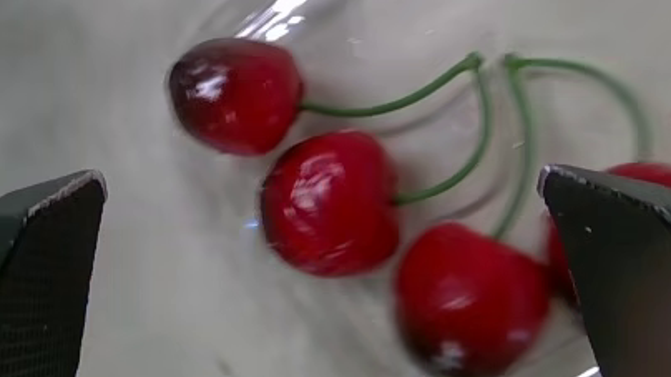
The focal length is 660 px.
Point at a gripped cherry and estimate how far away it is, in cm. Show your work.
Location: (470, 294)
Opposite edges: (398, 272), (531, 339)
Size in the image = √((531 − 398)² + (339 − 272)²) = 149 px
Physical size ≈ 2.8 cm
Depth = focal length × physical size ÷ size in the image = 660 × 2.8 ÷ 149 = 12.4 cm
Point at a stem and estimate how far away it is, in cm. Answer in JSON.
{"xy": [474, 60], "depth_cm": 14.7}
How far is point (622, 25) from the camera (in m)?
0.135
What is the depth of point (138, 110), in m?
0.185
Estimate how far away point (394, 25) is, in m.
0.157
